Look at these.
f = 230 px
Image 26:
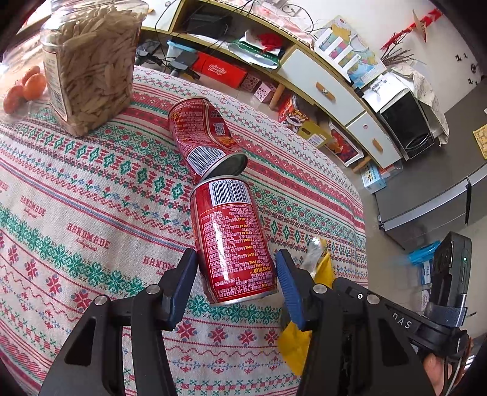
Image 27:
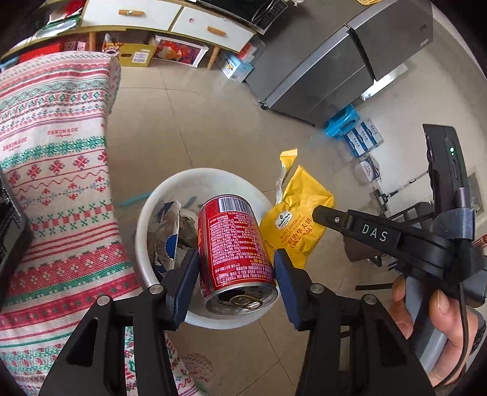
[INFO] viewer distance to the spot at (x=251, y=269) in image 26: 3.7 inches.
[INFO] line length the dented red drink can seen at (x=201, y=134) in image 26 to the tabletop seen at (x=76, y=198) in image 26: 4.9 inches.
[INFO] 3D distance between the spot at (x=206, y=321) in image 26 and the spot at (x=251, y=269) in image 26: 3.2 inches.
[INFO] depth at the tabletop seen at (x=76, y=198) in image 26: 4.4 inches.
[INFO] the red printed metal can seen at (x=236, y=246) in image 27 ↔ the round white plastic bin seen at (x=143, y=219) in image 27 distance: 4.4 inches.
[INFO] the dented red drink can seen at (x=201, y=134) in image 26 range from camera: 6.2 inches.
